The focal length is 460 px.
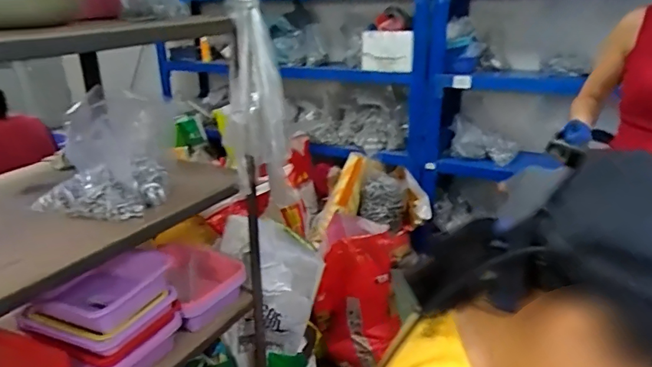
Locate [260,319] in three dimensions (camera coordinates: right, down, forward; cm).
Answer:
(-19.4, 40.0, 134.9)

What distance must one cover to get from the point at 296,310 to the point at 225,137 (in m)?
0.55

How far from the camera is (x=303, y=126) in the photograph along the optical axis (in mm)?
2586

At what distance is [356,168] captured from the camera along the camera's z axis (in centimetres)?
228.6

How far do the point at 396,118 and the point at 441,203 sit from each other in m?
0.50

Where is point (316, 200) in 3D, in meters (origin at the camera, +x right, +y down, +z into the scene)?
(-0.058, 0.100, 2.727)

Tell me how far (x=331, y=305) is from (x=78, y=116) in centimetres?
102.3

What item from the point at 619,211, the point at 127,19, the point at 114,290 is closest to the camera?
the point at 619,211

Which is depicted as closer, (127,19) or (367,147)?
(127,19)

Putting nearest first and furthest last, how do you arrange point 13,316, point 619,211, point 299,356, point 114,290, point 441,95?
point 619,211
point 13,316
point 114,290
point 299,356
point 441,95

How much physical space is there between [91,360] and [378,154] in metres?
1.79

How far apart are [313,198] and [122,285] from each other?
166.4 centimetres

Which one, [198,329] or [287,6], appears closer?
[198,329]

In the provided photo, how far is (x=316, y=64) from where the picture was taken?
7.940ft

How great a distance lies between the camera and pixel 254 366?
1.41m

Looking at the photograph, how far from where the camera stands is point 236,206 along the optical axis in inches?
61.93

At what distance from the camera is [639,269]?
293 mm

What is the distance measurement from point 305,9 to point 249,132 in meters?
1.51

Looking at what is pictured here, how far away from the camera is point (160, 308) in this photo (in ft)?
3.27

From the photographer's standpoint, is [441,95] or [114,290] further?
[441,95]

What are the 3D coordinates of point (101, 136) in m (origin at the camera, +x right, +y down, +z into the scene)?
(-0.482, -0.102, 0.982)

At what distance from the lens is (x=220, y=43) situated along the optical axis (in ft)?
8.81

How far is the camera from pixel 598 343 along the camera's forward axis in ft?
1.11
